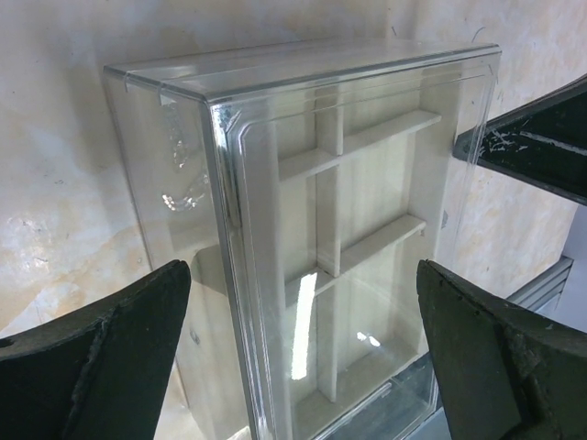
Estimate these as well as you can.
Point 419,240: how much farther than point 503,313 (centimeters)? A rough figure will do. Spell it out.
Seventeen centimetres
Next, the distance between point 503,313 and point 462,38. Answer in centimeters. A rough figure will do. Spell it out.
Twenty-nine centimetres
Relative to the camera, is point 475,142 nearer than point 81,107?
Nope
If you measured from the camera, would point 462,38 or point 47,34 be closer?
Point 47,34
Checking: how far is point 515,275 from my camera right now (centimeters)? A rough figure will do. Spell it out.
Fifty-eight centimetres
Find the distance between point 515,275 and point 419,240. Answer in centimeters. A rough figure will do. Spell it out.
Forty-one centimetres
Estimate the real-world distance between point 47,34 and point 81,107. Answer in centimeters. A rough figure will do. Spell it out.
Three centimetres
